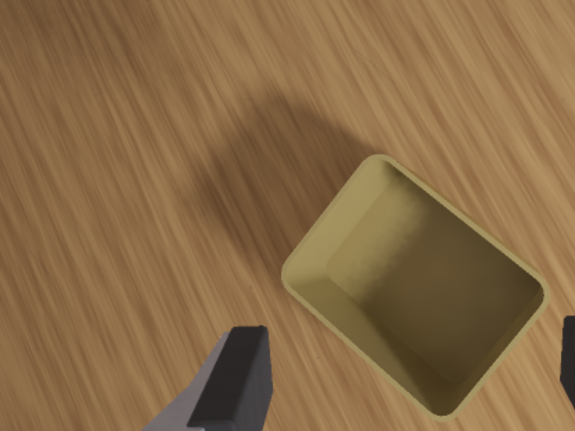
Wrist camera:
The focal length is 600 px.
1. Compared with the surface at (x=16, y=146), is the bin at pixel (x=415, y=285) farther from the camera?
Nope.
2. What is the distance between the camera and the surface at (x=187, y=145)?
About 376 millimetres from the camera.
3. For this image, determine the depth of the surface at (x=447, y=109).
Estimated at 317 millimetres.
4. Pick the nearer of the surface at (x=198, y=3) and the surface at (x=486, y=68).
The surface at (x=486, y=68) is closer to the camera.
5. What distance separates the surface at (x=7, y=2) from the camera?
About 430 millimetres.
